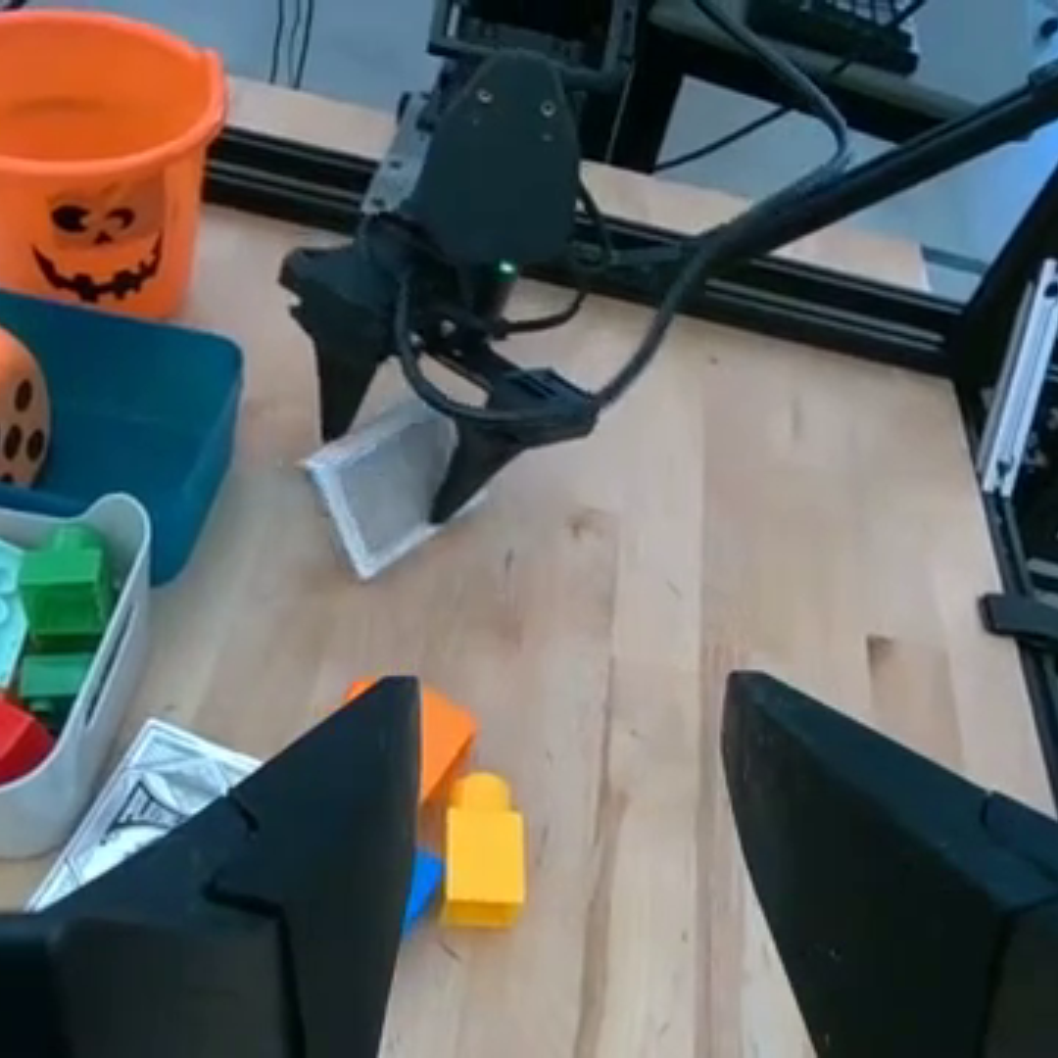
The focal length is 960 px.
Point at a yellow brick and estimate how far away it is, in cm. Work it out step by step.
Position in the image: (486, 894)
Endpoints: (482, 927), (488, 774)
Size in pixels = √((488 − 482)² + (927 − 774)²) = 153 px
Actual size ≈ 6.0 cm
Distance from the camera = focal length × actual size / size in pixels = 960 × 6.0 / 153 = 37.6 cm
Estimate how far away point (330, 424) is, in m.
0.52
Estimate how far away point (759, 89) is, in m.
0.88
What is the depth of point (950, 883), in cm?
6.3
